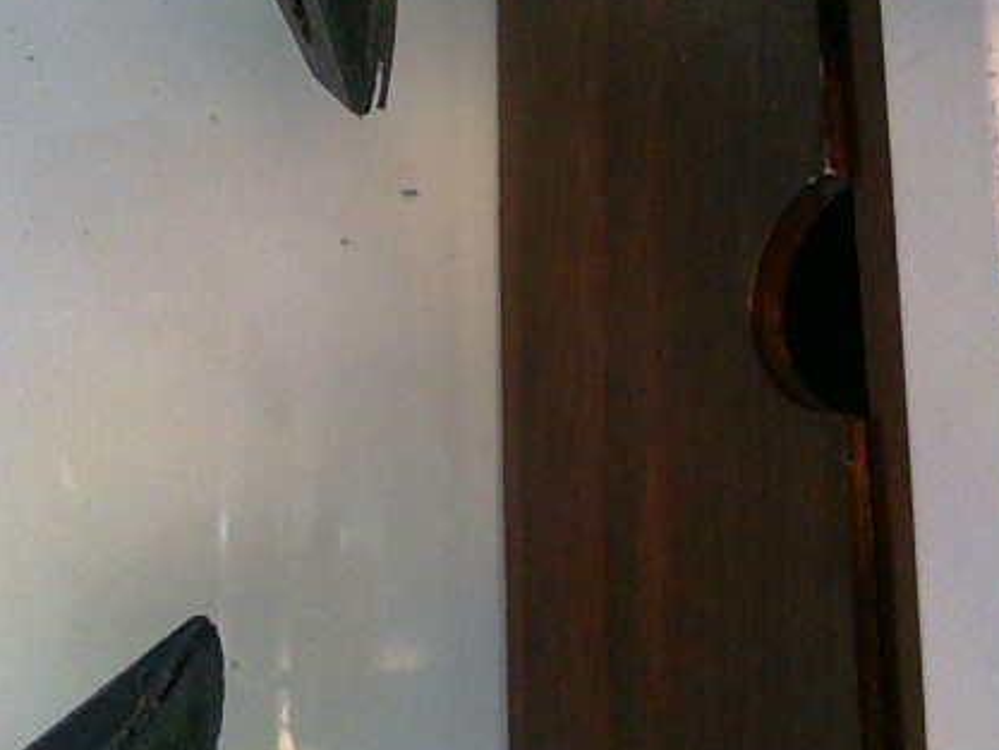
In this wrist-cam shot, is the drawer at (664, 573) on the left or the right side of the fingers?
Going by the photo, right.

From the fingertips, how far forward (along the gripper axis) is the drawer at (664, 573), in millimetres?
Estimated 69 millimetres.

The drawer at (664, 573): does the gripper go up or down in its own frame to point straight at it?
You'd move down.

